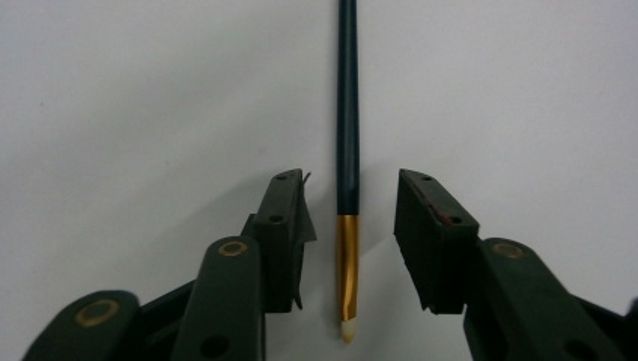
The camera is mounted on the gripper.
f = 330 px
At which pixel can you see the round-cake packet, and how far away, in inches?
No round-cake packet in view, so I can't say.
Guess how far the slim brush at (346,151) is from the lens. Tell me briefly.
About 4.5 inches.
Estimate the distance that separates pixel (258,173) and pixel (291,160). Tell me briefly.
About 0.5 inches, straight-line.
